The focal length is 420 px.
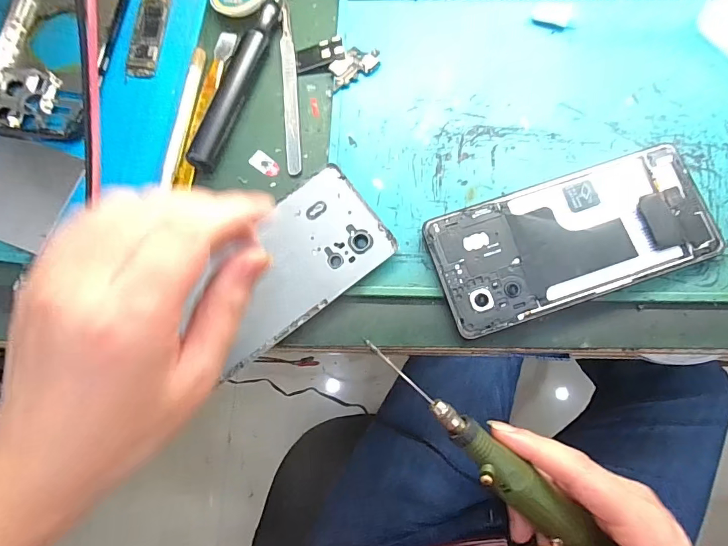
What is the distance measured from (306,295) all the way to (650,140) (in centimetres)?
23.5

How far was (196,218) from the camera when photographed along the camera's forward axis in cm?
17.3

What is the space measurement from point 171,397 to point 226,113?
0.18 m

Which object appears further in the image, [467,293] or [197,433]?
[197,433]

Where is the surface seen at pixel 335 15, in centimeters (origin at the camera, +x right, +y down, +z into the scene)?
(-1.8, -17.6, 30.2)

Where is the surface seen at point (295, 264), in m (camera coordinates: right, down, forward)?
(-0.040, -0.004, 0.259)

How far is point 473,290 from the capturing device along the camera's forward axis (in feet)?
0.77

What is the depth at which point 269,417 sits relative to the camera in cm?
101.1

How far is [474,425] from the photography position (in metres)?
0.21

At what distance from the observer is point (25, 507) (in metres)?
0.17

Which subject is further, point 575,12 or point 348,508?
point 348,508

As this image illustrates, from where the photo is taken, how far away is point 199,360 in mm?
182

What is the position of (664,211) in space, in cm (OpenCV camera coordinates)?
(17.6, -3.6, 22.9)

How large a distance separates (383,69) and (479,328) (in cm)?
18.3

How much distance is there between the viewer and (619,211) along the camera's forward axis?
23.4cm

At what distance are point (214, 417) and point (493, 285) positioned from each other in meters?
0.95

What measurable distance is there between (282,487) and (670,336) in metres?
0.53

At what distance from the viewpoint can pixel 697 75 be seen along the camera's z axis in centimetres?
25.3

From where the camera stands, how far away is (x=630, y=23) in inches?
10.56

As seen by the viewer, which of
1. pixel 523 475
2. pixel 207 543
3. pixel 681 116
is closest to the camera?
pixel 523 475

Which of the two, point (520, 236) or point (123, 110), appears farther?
point (123, 110)

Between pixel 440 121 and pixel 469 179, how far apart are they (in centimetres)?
4.4

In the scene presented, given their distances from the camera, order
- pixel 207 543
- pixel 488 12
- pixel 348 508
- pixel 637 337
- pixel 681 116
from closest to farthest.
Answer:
pixel 637 337, pixel 681 116, pixel 488 12, pixel 348 508, pixel 207 543
